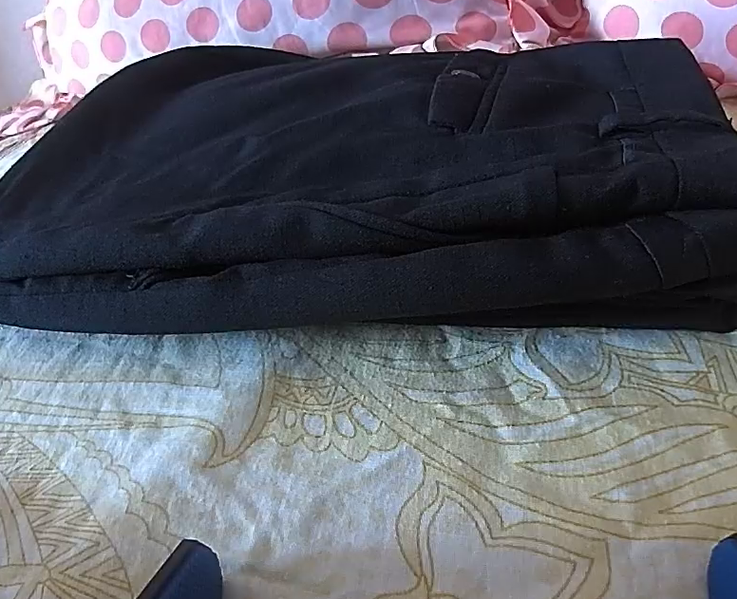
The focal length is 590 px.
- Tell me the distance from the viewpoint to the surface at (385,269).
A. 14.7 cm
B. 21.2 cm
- A
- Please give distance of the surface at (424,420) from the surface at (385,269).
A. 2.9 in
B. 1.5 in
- B
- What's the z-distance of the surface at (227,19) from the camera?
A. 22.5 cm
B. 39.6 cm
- B
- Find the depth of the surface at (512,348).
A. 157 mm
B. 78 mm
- A
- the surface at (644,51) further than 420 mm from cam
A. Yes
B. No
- B
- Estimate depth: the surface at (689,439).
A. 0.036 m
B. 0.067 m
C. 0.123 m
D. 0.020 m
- C
